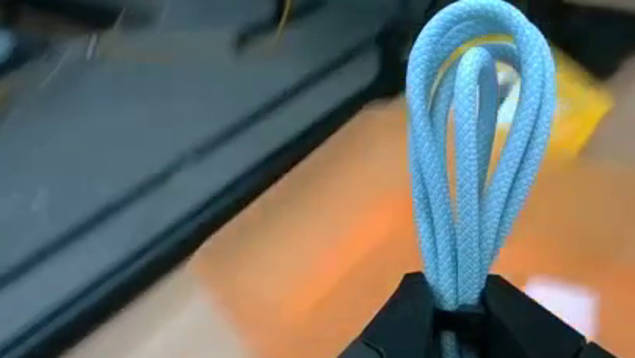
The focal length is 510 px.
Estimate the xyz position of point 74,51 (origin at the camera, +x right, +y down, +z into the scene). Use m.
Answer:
(-1.330, -0.704, 3.084)

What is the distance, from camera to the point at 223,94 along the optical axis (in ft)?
8.10

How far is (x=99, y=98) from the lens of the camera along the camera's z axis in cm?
258.9

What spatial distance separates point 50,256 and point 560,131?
1.79 meters

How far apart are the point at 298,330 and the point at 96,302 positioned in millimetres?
123

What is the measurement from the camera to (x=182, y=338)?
30.8cm

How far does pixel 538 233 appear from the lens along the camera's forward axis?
0.33 metres

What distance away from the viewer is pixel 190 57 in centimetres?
285.6

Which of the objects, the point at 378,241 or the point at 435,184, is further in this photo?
the point at 378,241

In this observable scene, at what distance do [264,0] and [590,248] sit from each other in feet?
11.11

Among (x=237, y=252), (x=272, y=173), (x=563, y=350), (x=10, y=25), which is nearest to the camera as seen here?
(x=563, y=350)

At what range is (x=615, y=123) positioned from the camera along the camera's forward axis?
44.2 centimetres

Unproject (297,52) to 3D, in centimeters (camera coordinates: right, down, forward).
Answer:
(-9.5, -66.0, 275.5)

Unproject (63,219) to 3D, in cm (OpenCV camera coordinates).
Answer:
(-85.8, 14.1, 187.1)

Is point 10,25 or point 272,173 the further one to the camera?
point 10,25

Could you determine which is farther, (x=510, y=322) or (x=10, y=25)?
(x=10, y=25)

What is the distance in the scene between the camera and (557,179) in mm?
356

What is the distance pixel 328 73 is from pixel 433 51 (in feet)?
8.24

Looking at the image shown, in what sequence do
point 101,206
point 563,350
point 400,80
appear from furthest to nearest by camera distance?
point 101,206, point 400,80, point 563,350

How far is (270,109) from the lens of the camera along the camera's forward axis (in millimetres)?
2318

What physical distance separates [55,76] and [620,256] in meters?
3.00

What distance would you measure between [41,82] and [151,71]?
0.54 metres

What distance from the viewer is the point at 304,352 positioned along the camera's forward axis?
0.29 meters
